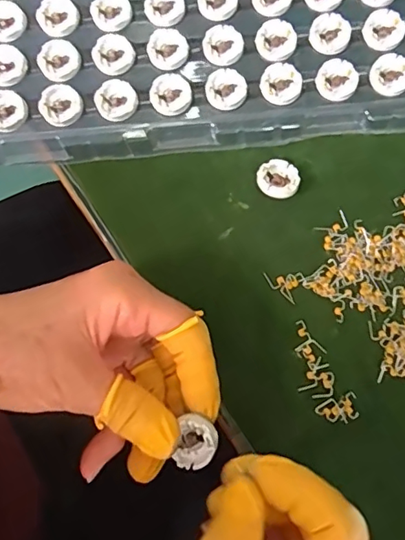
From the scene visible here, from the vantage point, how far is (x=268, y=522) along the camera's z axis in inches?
9.46

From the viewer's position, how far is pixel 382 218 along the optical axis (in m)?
0.279

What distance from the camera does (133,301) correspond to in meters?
0.236

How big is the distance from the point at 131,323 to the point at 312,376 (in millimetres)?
102

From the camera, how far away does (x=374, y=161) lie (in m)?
0.281

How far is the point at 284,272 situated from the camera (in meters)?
0.284

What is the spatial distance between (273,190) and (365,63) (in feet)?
0.304

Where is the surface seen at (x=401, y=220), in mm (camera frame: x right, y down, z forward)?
(110, -28, 277)

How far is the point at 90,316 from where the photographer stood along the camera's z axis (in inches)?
9.21

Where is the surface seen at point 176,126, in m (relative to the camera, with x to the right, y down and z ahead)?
(-0.014, -0.080, 0.280)

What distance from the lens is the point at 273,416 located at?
0.913 ft

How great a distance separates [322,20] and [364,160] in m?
0.085

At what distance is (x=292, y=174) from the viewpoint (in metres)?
0.280

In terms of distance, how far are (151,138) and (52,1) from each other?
10.5 centimetres

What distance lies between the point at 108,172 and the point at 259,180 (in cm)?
8.7

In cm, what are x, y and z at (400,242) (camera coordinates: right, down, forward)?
(10.9, -1.6, 27.6)

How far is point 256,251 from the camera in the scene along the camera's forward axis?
0.942 feet

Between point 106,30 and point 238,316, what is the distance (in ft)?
0.597
